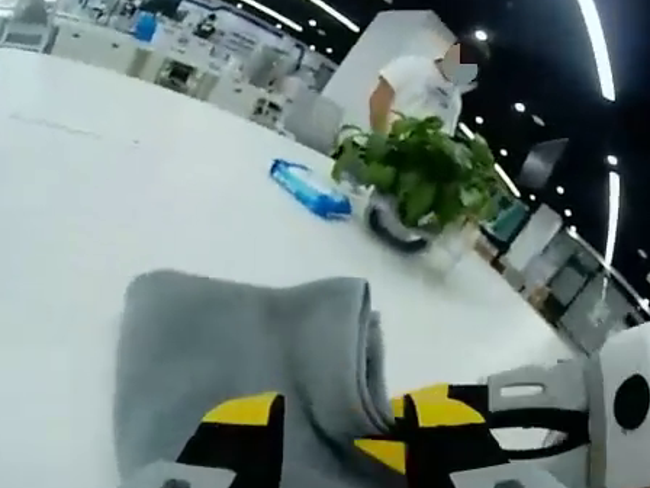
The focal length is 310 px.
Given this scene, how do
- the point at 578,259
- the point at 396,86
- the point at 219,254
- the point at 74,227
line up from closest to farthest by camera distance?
the point at 74,227
the point at 219,254
the point at 396,86
the point at 578,259

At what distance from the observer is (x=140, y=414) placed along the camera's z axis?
111mm

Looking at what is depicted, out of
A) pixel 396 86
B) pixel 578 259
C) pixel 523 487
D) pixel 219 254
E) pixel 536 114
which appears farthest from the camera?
pixel 578 259

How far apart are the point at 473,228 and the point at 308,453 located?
62.1 centimetres

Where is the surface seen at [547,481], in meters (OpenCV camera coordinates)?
(0.054, 0.056, 0.042)

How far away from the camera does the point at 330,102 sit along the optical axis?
2.119m

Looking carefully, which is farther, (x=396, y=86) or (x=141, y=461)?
(x=396, y=86)

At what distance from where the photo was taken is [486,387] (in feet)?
0.440

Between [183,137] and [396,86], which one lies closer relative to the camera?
[183,137]

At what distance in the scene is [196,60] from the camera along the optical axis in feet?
7.863

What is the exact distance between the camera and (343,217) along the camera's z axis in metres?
0.656

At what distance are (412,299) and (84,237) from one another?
1.530ft

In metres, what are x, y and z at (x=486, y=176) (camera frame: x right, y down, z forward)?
(0.357, -0.156, 0.607)

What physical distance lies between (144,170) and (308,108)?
1.950m

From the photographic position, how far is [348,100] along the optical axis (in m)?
3.344

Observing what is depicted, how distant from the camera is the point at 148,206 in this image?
29.8 centimetres

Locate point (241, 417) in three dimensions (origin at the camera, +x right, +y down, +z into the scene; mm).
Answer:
(-28, 55, 85)

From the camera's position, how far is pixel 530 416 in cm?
11.2

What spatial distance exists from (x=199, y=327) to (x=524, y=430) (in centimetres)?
46.1

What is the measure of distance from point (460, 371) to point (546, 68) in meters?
3.724

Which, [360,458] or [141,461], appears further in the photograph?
[360,458]

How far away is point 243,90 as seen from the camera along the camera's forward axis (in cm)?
240.6

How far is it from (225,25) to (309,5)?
5.127 ft
